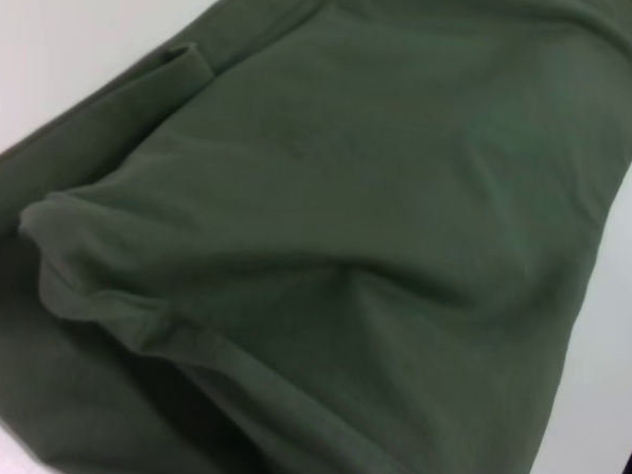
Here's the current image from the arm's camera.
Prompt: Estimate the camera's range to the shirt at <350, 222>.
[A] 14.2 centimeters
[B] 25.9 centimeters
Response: [B] 25.9 centimeters

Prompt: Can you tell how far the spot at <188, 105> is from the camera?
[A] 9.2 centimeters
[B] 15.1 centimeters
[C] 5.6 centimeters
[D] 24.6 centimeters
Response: [D] 24.6 centimeters

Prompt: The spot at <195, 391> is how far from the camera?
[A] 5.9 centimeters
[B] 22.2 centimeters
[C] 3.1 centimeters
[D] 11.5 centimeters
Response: [B] 22.2 centimeters

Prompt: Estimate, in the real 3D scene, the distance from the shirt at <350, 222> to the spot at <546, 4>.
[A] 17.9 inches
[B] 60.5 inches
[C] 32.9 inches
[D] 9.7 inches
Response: [D] 9.7 inches

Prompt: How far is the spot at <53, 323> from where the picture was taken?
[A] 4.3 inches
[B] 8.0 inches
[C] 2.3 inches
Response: [B] 8.0 inches

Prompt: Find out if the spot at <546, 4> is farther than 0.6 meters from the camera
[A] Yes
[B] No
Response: [B] No

